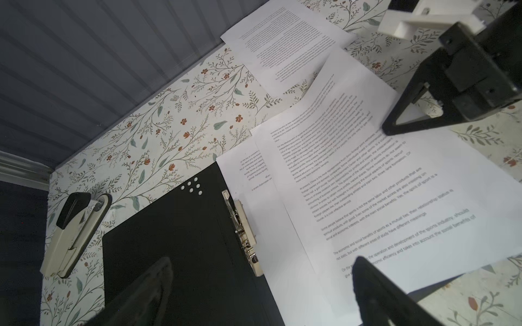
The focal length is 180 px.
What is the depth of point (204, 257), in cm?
29.4
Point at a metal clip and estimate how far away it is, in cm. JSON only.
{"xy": [243, 231], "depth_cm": 28.7}
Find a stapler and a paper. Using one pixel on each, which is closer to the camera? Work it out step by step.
Stapler: at (82, 213), depth ~ 35.7 cm
Paper: at (283, 41), depth ~ 43.9 cm
Depths: 35.7 < 43.9
Closer: stapler
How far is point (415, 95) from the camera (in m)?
0.20
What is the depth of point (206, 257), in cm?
29.3
